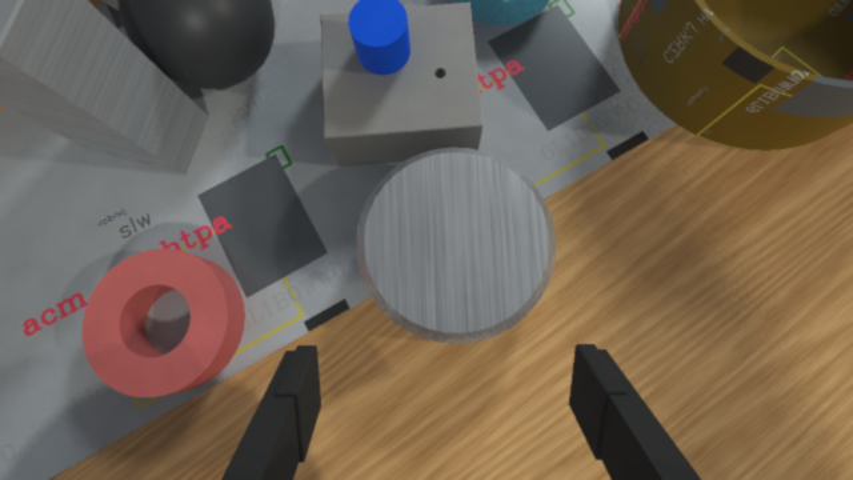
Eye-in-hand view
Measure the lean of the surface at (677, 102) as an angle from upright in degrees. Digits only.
1
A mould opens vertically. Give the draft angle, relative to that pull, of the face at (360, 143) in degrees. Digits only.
0
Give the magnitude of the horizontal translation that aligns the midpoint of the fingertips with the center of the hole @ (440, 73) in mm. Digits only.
130
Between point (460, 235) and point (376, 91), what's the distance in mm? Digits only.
76
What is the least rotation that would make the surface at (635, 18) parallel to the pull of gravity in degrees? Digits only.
1
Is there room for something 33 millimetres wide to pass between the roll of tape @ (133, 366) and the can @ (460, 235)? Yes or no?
Yes.
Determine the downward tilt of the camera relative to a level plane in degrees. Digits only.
78
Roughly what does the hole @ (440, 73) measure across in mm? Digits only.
5
